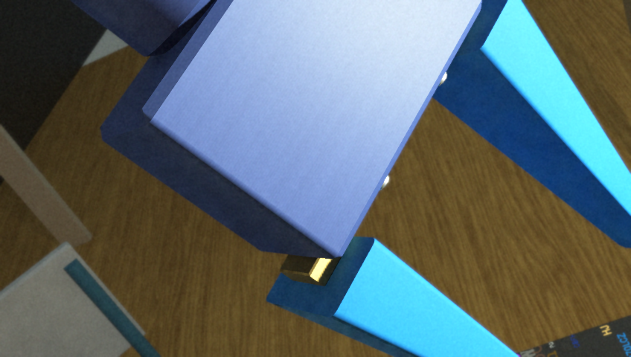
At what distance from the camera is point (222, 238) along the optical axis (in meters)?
2.671

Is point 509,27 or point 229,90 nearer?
point 229,90

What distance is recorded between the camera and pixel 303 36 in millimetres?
187

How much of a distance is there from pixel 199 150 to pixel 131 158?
1.67 inches

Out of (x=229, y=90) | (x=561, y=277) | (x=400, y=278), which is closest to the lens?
(x=229, y=90)

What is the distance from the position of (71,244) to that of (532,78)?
117.97 inches

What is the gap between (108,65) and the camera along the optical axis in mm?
4413

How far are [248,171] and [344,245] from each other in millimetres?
31

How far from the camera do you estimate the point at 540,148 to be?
9.70 inches

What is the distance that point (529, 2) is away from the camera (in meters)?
2.986

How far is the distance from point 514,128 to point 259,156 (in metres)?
0.099

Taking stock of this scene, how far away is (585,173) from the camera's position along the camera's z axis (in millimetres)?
246

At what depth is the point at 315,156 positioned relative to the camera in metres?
0.187

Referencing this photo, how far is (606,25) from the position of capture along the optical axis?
2.657m

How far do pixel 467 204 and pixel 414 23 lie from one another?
212.1 centimetres

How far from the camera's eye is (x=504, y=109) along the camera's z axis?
23.7cm

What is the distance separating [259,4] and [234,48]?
0.041 feet

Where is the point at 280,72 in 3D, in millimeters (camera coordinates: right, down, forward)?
(-8, -25, 184)

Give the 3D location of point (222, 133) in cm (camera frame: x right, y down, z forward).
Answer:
(-2.1, -1.0, 17.6)

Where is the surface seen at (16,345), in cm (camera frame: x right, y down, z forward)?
(-51.1, 28.6, 133.5)

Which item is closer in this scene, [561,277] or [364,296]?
[364,296]

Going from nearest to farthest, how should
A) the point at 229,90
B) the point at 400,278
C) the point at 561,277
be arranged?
the point at 229,90
the point at 400,278
the point at 561,277
